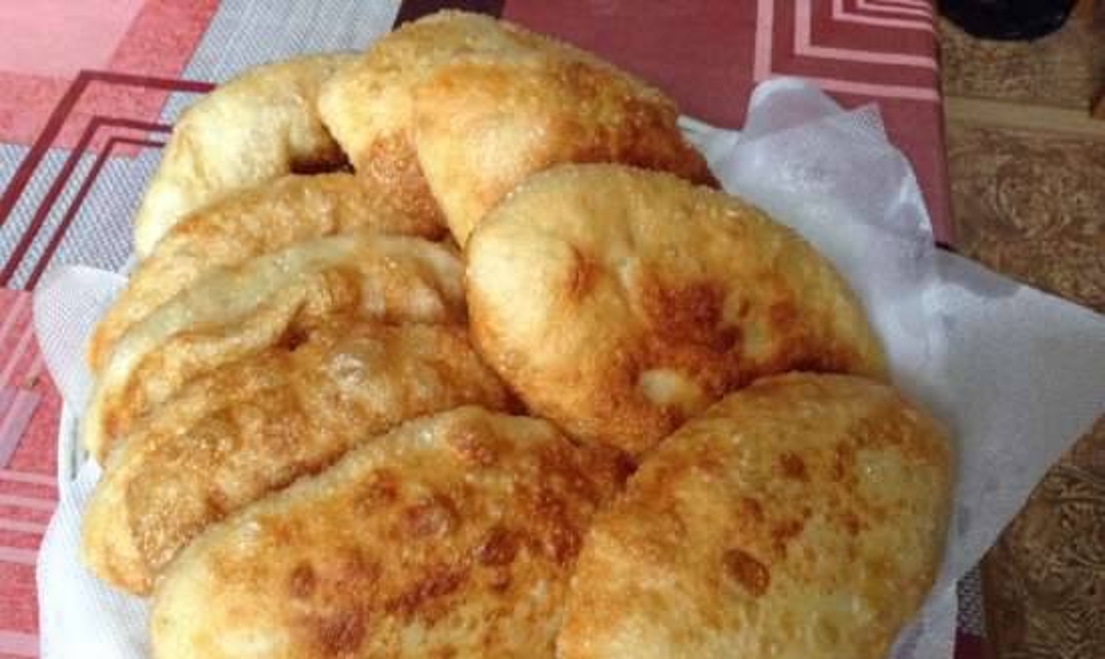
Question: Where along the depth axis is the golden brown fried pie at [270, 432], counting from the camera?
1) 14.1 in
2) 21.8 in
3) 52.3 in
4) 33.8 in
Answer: 2

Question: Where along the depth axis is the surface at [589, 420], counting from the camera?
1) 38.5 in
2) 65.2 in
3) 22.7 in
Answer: 3

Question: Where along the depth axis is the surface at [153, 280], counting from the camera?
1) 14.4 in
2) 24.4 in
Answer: 2

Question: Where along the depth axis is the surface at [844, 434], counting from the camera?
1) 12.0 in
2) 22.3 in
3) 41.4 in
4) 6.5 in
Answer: 2

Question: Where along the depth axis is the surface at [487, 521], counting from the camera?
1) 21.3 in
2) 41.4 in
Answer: 1

